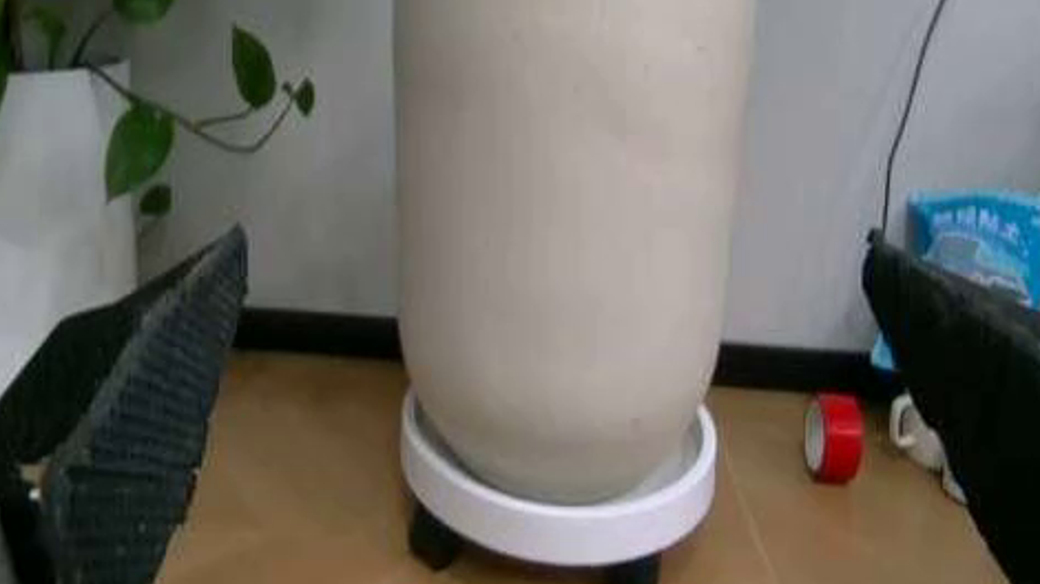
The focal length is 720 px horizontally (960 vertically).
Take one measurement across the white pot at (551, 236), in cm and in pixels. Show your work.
True size ~ 35.1 cm
Edge pixels: (400, 233), (728, 241)
Apparent size = sqrt((728 - 400)**2 + (241 - 233)**2) = 328 px
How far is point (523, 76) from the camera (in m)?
0.667
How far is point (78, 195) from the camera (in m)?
0.866
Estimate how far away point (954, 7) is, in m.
1.119
